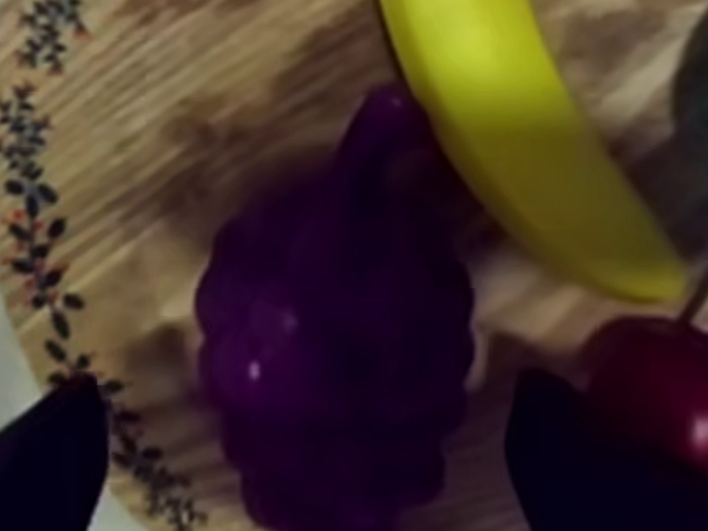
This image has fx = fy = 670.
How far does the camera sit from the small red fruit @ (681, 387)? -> It's about 138mm away.
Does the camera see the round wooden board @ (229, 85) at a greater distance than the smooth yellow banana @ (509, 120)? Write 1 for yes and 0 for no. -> 1
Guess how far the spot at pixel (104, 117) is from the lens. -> 186mm.
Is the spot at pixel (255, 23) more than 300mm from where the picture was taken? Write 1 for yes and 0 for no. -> 0
